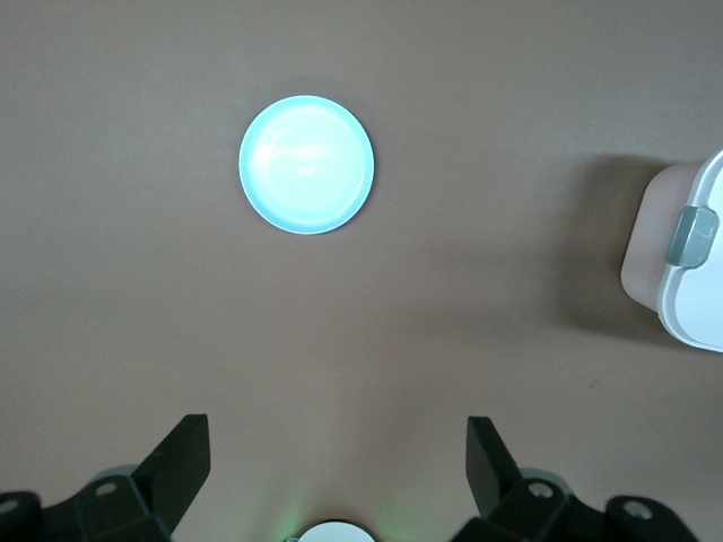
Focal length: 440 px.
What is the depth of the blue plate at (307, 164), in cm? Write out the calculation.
Actual size ≈ 18.6 cm
Opposite edges: (306, 95), (306, 234)
Size in pixels = 234 - 95 = 139 px
Distance = focal length * actual size / size in pixels = 440 * 18.6 / 139 = 58.9 cm
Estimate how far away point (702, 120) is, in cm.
58.9
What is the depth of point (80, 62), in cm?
59.4
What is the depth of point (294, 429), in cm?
69.5
